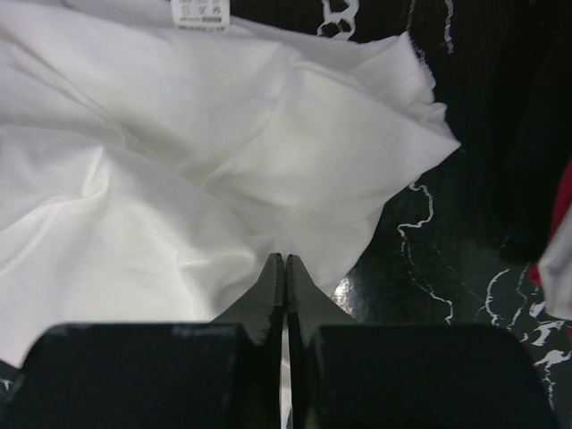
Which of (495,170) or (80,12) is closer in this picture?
(80,12)

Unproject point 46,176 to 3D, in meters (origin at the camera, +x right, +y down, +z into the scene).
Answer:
(-0.107, -0.018, 0.153)

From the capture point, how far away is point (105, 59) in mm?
151

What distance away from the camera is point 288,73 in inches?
5.78

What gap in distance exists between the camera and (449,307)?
0.632 ft

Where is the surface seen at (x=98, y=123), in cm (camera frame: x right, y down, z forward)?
(-8.6, -4.3, 15.7)

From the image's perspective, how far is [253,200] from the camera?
0.527 feet

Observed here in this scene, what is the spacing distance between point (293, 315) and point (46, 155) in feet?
0.45

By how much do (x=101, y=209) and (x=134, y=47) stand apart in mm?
72

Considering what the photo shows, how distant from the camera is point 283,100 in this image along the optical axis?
0.491 feet

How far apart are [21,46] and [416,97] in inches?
6.85

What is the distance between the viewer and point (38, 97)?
0.16 metres

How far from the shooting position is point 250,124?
15.5 centimetres

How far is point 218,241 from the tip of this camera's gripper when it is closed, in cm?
3.1

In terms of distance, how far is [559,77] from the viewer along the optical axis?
13.7 cm

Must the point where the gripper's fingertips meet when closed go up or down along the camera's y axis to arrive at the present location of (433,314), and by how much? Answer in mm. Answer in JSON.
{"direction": "down", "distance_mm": 34}

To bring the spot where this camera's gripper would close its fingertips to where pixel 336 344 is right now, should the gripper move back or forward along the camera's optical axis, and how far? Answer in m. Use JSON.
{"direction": "back", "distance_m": 0.116}

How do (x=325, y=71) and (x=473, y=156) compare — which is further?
(x=473, y=156)

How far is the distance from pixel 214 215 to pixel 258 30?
0.08 m

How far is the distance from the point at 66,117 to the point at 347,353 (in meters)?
0.17

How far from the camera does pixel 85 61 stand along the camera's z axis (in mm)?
152

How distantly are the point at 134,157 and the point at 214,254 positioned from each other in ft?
0.18

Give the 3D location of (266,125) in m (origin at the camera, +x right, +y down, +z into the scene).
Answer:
(-0.010, -0.041, 0.153)

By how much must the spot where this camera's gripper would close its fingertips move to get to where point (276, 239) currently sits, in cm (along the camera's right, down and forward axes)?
(-0.4, -1.0, 0.9)
